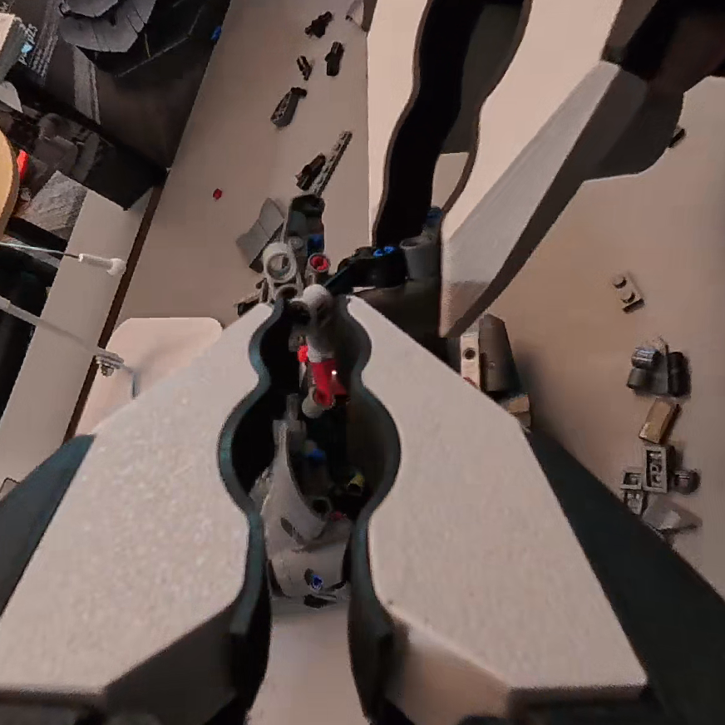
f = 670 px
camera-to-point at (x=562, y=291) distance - 298 mm
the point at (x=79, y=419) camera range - 552 mm
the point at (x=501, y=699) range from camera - 63 mm
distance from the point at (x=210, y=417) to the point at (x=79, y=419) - 509 mm
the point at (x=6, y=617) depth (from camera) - 66 mm
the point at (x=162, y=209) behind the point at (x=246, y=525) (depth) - 501 mm
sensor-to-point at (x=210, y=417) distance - 96 mm
